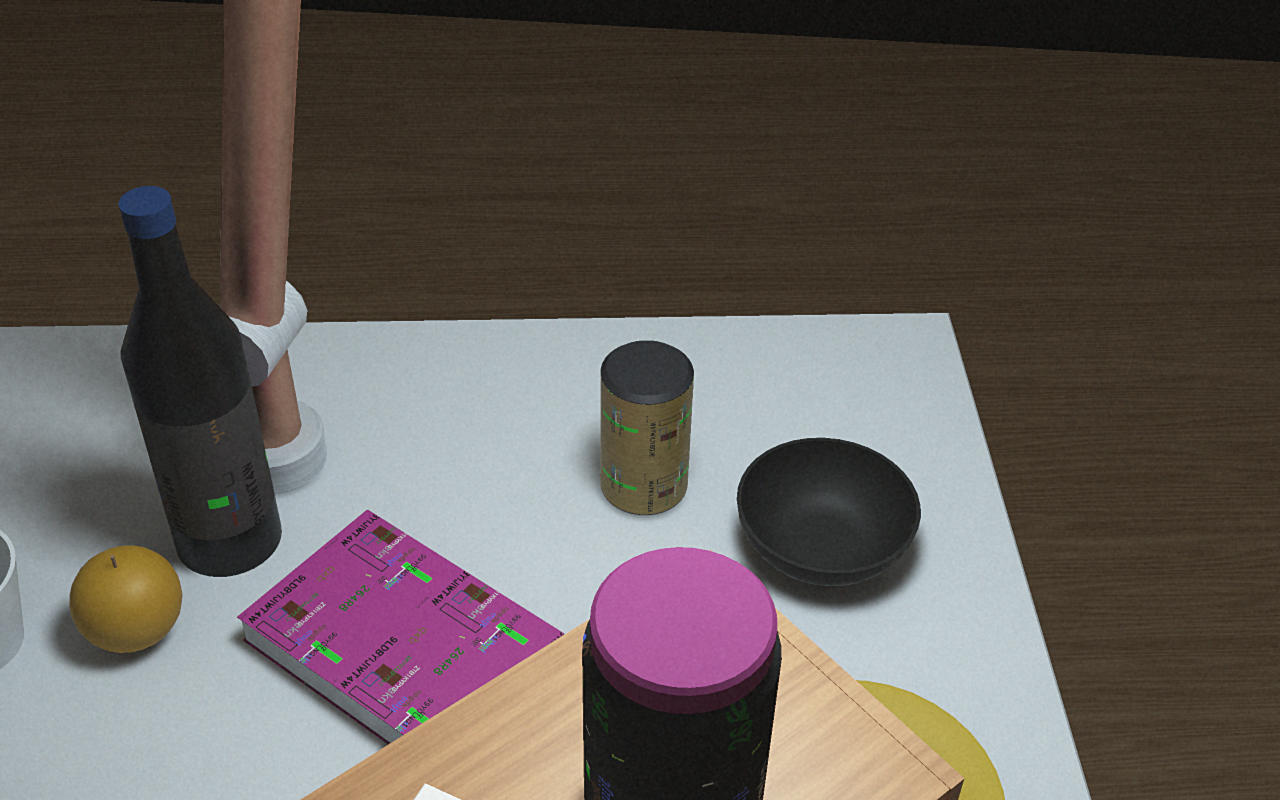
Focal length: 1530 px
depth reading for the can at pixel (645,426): 107 cm.
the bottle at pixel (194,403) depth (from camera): 98 cm.
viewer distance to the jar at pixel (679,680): 54 cm.
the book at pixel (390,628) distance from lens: 103 cm.
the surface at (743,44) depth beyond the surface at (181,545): 221 cm.
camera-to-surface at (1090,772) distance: 198 cm.
